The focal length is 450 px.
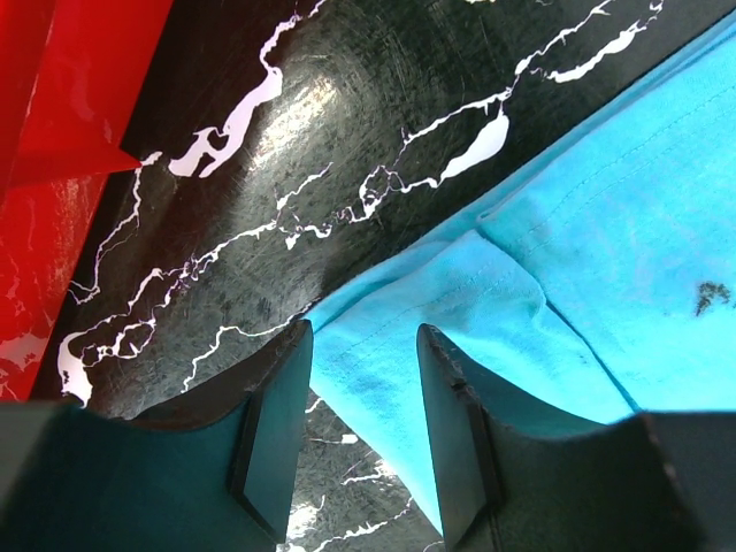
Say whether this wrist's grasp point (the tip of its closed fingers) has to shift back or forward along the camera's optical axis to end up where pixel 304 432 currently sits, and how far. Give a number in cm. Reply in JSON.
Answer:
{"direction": "forward", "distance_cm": 3.6}

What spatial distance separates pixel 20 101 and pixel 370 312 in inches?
4.15

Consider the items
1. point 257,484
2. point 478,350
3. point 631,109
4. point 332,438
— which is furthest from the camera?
point 332,438

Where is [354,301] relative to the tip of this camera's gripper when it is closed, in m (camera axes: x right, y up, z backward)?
(-0.003, 0.012, -0.006)

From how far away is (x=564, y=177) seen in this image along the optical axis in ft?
0.444

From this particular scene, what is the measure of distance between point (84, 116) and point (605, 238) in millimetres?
159

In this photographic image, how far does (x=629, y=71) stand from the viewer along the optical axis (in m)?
0.130

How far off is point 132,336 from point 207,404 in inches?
4.74

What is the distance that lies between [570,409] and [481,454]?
0.101m

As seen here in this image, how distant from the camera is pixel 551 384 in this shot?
0.509 feet

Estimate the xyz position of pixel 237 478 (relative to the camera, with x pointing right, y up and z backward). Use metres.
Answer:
(-0.022, -0.033, -0.074)

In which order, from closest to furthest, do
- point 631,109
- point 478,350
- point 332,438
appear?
point 631,109 < point 478,350 < point 332,438

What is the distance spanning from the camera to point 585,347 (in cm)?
15.1

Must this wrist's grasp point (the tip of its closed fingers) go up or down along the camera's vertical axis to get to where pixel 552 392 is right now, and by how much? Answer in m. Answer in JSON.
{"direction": "down", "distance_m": 0.020}

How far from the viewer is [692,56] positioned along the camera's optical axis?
126mm

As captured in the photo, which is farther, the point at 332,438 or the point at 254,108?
the point at 332,438

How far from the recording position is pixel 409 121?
0.467ft

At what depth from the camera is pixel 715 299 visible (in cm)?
14.2

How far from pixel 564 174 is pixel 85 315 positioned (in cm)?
18.7

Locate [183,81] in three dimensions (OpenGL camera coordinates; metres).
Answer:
(-0.062, 0.066, -0.148)

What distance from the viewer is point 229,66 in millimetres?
144

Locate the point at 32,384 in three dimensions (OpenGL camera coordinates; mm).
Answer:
(-149, -46, -195)

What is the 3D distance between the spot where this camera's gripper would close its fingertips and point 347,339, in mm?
10

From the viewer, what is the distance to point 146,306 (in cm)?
17.6

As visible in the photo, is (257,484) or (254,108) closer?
(257,484)

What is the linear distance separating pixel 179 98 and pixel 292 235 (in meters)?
0.059

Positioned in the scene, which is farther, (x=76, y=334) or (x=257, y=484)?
(x=76, y=334)
